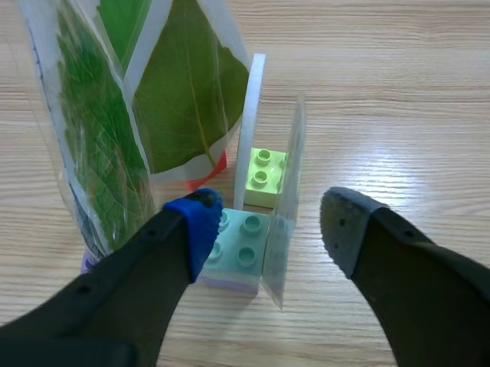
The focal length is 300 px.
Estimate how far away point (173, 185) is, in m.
0.205
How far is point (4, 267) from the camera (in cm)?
18.1
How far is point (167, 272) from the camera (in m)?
0.098
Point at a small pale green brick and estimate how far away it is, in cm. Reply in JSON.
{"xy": [268, 164], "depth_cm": 18.7}
